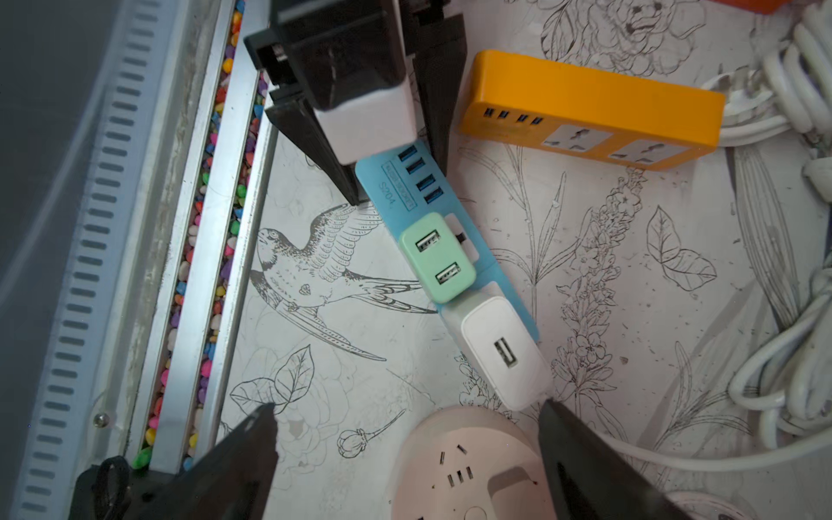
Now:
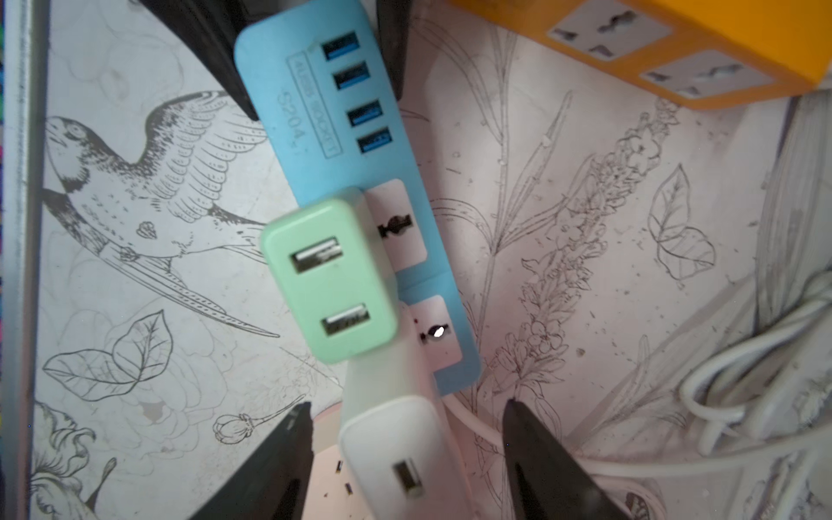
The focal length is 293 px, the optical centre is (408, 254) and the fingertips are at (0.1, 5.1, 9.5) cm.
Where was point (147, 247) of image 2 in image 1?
[304, 300]
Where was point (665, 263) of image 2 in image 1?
[673, 279]
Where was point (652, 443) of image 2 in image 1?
[725, 453]
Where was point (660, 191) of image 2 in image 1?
[649, 225]
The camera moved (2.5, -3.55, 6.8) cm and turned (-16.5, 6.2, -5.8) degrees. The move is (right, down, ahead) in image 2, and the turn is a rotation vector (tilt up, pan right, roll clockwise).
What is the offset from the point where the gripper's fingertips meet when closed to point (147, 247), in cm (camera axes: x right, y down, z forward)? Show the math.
In image 1: (304, 300)
Lens distortion: small
Corrected for the turn = (304, 300) rotated by (16.5, -6.2, 5.8) degrees = (266, 202)
Disparity in x = 266 - 147 = 119 px
Pixels from centre = 266 - 408 = -142 px
Depth = (focal length * move right - pixels from centre * move ahead) / disparity = (293 * 2.5 - (-142) * 6.8) / 119 = (732.5 - (-965.6)) / 119 = 1698.1 / 119 = 14.3 cm
Right of the camera = (x - centre x) * depth / focal length = (147 - 408) * 14.3 / 293 = -12.7 cm
Down from the camera = (y - centre y) * depth / focal length = (247 - 254) * 14.3 / 293 = -0.3 cm
From the fingertips = (right, down, depth) - fingertips = (-12.7, -0.3, 14.3) - (0.1, 5.1, 9.5) = (-12.8, -5.4, 4.8) cm
Would the fingertips close on that exact spot? no
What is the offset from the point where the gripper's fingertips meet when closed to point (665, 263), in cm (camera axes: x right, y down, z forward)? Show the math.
In image 1: (673, 279)
Lens distortion: small
Corrected for the turn = (673, 279) rotated by (16.5, -6.2, 5.8) degrees = (622, 219)
Disparity in y = 219 - 263 = -44 px
Pixels from centre = 219 - 254 = -35 px
Depth = (focal length * move down - pixels from centre * move ahead) / disparity = (293 * (-3.55) - (-35) * 6.8) / (-44) = (-1040.15 - (-238)) / (-44) = -802.15 / (-44) = 18.2 cm
Right of the camera = (x - centre x) * depth / focal length = (665 - 408) * 18.2 / 293 = 16.0 cm
Down from the camera = (y - centre y) * depth / focal length = (263 - 254) * 18.2 / 293 = 0.6 cm
From the fingertips = (right, down, depth) - fingertips = (16.0, 0.6, 18.2) - (0.1, 5.1, 9.5) = (15.9, -4.5, 8.7) cm
Would the fingertips close on that exact spot? no
